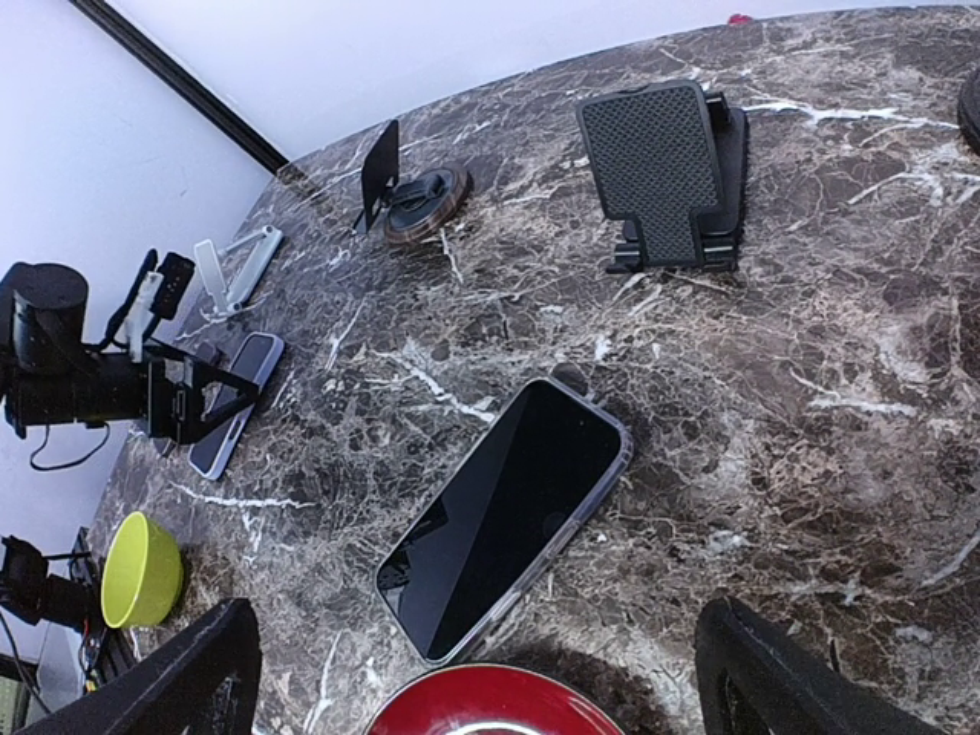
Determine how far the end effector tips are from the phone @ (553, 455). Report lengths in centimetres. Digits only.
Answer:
15.5
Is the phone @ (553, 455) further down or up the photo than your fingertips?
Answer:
up
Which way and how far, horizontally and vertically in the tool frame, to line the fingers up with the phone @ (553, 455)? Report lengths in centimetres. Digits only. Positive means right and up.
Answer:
[3.6, -5.5]
